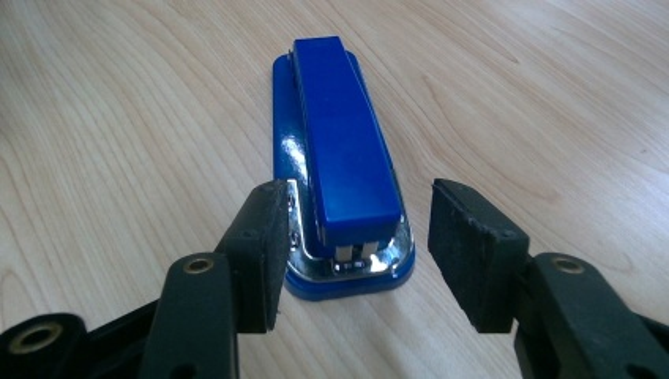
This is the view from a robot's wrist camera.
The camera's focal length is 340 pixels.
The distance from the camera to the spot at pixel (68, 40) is 21 centimetres.
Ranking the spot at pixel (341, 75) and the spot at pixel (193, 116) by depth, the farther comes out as the spot at pixel (193, 116).
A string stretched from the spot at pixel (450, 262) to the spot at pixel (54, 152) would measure 20 centimetres.
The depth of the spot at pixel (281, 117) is 17 centimetres.
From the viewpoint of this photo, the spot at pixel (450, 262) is 9 centimetres away.
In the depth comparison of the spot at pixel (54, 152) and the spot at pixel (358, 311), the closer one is the spot at pixel (358, 311).
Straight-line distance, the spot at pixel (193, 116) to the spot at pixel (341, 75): 9 centimetres.
